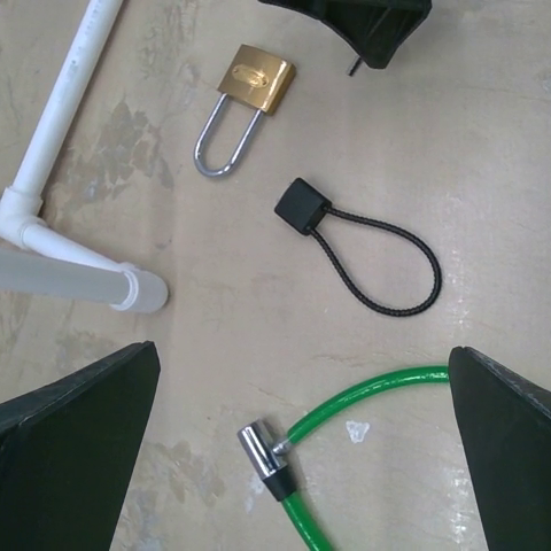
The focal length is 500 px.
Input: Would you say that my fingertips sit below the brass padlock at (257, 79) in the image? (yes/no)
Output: yes
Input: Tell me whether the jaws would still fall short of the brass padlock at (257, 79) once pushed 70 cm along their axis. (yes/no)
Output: no
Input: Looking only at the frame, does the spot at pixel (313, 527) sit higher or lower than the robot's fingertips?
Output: lower
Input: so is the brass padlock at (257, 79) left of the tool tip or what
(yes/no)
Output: yes
